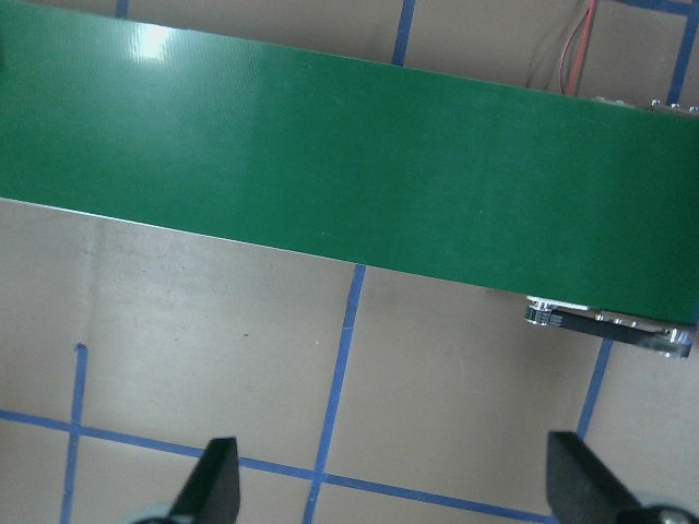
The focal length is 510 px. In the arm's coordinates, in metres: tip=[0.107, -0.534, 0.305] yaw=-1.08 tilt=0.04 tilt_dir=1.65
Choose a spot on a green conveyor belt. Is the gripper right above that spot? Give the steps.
Green conveyor belt: pixel (518, 190)
Where the gripper would land: (377, 292)
Offset right in the picture: about 0.106 m
Offset up in the picture: about 0.087 m
Picture right, in the arm's axes = (cos(yaw), sin(yaw)) = (cos(-1.08), sin(-1.08)) = (0.471, -0.882)
Picture up, in the arm's axes = (-sin(yaw), cos(yaw)) = (0.882, 0.471)
Move = offset right * picture right + offset up * picture up = 0.106 * (0.471, -0.882) + 0.087 * (0.882, 0.471) = (0.127, -0.053) m
Target = tip + move = (0.107, -0.534) + (0.127, -0.053) = (0.234, -0.587) m
Length of the move = sqrt(0.127^2 + (-0.053)^2) = 0.138 m
Lined up (within 0.02 m)? 0.138 >= 0.02, so no
